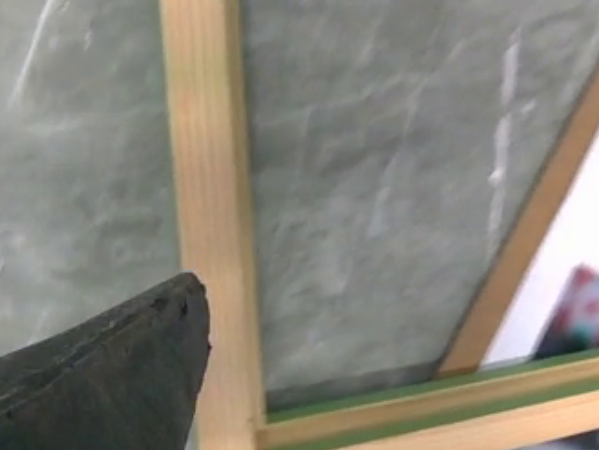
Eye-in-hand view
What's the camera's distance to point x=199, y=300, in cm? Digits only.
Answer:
15.0
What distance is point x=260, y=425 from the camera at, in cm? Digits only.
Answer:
24.3
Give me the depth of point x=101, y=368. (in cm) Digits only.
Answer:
11.4
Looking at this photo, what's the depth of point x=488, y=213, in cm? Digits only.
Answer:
25.7
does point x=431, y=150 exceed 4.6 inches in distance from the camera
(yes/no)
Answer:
Yes.
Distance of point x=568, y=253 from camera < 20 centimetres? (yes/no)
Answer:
No.
